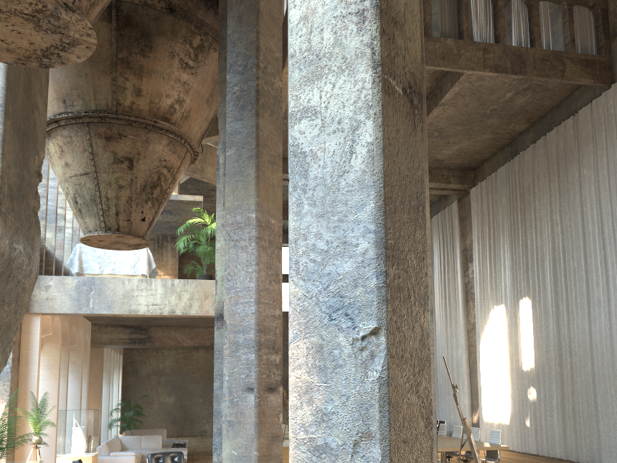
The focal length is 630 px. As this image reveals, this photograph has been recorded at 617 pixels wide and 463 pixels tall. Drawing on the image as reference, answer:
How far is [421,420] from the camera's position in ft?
5.80

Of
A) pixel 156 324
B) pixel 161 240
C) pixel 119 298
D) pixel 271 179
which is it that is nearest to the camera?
pixel 271 179

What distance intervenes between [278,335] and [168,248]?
2118 cm

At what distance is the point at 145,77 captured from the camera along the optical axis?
7.38 meters

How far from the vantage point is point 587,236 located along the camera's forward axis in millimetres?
15139

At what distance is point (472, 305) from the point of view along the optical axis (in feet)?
70.3

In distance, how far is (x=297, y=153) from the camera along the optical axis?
1.94 metres

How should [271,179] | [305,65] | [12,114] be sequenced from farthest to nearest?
1. [12,114]
2. [271,179]
3. [305,65]

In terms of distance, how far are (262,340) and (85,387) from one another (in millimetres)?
14363

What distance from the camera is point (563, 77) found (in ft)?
48.3

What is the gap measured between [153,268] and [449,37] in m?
8.35

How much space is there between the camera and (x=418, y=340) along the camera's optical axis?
1.82 m

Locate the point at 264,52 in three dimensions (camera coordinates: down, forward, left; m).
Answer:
(-1.35, 5.02, 0.33)

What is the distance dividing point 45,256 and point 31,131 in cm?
890

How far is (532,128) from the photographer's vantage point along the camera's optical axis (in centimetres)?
1840

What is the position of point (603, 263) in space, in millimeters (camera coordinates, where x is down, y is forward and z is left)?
(742, 14387, -6799)

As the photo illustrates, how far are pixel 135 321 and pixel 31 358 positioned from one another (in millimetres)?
5977

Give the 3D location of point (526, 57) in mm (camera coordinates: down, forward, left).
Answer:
(-3875, 14670, -4926)

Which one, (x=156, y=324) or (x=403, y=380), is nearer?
(x=403, y=380)

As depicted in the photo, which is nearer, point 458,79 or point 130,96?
point 130,96

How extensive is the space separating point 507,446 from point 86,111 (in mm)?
9273

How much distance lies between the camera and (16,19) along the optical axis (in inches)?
132
